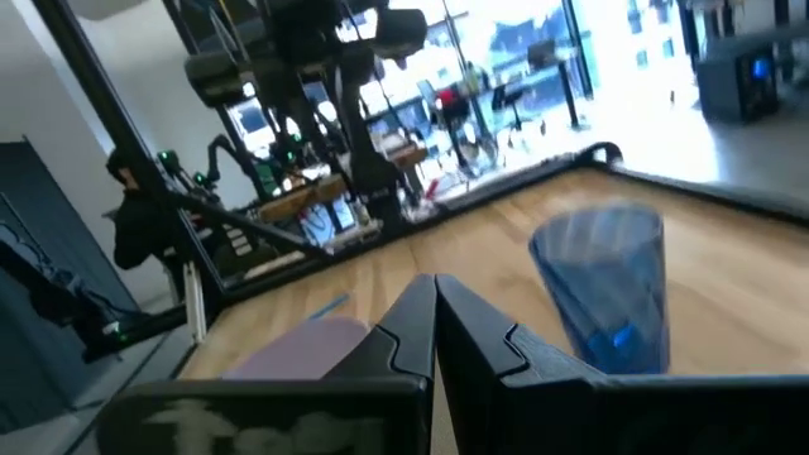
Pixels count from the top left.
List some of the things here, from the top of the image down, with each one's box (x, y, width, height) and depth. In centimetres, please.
black computer tower: [696, 46, 83, 77]; 269.7 cm
black office chair: [417, 81, 54, 93]; 390.8 cm
black office chair: [492, 85, 34, 63]; 411.2 cm
blue plastic cup: [530, 205, 140, 169]; 24.9 cm

